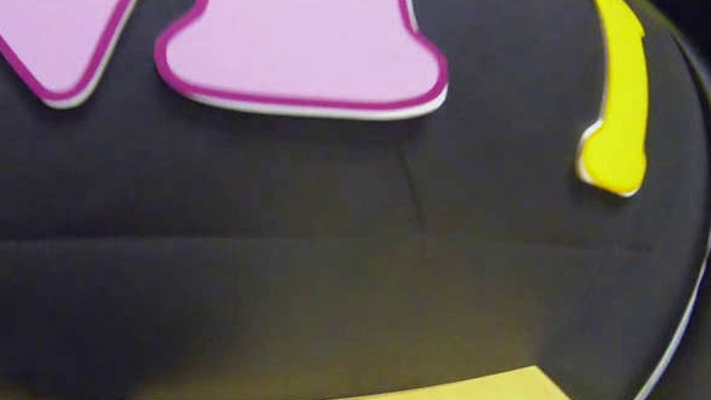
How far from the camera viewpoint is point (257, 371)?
11.81 inches

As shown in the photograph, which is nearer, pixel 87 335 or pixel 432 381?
pixel 87 335

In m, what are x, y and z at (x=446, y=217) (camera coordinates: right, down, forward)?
(0.067, 0.011, 0.279)

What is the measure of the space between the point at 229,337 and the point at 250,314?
0.032 metres

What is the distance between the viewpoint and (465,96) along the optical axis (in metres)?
0.243

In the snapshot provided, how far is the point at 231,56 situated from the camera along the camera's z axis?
0.587 ft

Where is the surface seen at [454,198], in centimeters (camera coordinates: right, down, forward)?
(7.1, -0.5, 27.3)

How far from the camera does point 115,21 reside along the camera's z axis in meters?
0.148

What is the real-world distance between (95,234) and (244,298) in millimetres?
113

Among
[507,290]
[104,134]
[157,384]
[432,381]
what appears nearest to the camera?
[104,134]

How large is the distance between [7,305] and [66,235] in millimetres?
90

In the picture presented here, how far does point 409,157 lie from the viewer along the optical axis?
0.803 ft

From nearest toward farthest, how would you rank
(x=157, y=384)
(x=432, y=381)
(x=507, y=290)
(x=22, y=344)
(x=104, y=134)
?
1. (x=104, y=134)
2. (x=22, y=344)
3. (x=157, y=384)
4. (x=507, y=290)
5. (x=432, y=381)

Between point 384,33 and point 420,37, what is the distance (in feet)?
0.075

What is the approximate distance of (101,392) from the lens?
25.3 cm

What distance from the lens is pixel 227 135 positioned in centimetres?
19.7

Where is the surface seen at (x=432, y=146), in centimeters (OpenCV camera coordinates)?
(5.1, -3.9, 24.8)

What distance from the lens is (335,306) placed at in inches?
11.24

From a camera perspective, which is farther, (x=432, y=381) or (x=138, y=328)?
(x=432, y=381)

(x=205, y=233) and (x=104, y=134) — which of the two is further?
(x=205, y=233)

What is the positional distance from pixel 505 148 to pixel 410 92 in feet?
0.306

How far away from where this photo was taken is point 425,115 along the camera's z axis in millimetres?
235
